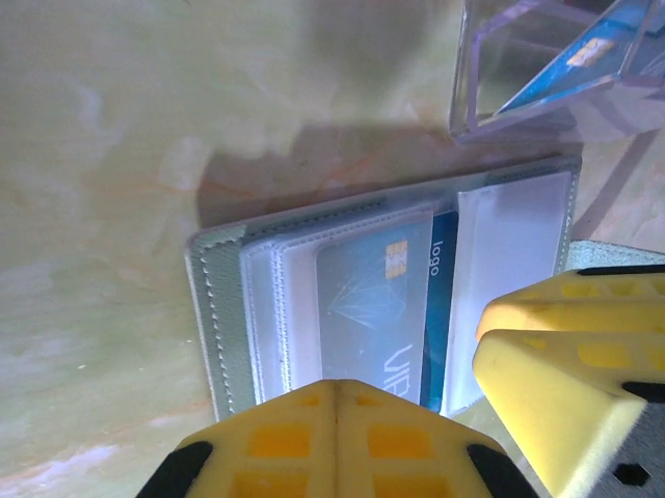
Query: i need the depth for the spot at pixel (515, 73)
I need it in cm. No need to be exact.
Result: ~14cm
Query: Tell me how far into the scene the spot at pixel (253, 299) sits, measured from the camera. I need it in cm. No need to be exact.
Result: ~10cm
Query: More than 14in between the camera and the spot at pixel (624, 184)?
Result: no
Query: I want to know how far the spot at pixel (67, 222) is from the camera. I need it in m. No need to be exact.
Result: ~0.08m
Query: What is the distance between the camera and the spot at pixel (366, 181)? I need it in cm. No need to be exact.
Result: ~12cm
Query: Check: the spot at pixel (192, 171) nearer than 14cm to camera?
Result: yes
